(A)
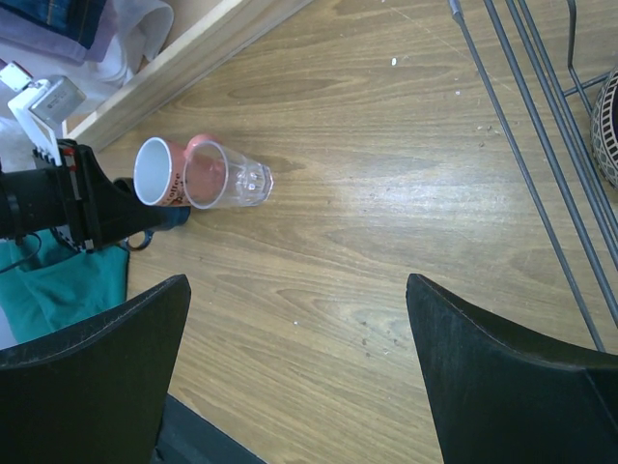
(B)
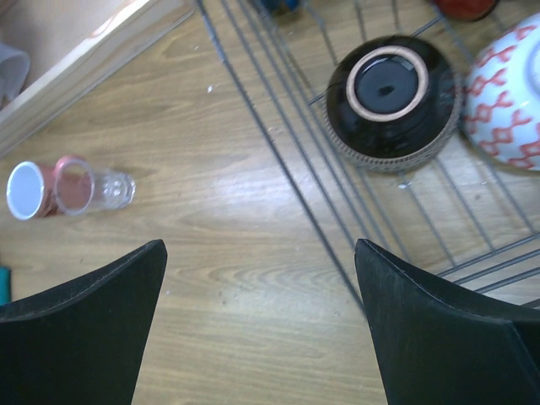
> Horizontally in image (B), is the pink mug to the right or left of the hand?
left
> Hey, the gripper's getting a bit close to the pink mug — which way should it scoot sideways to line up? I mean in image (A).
left
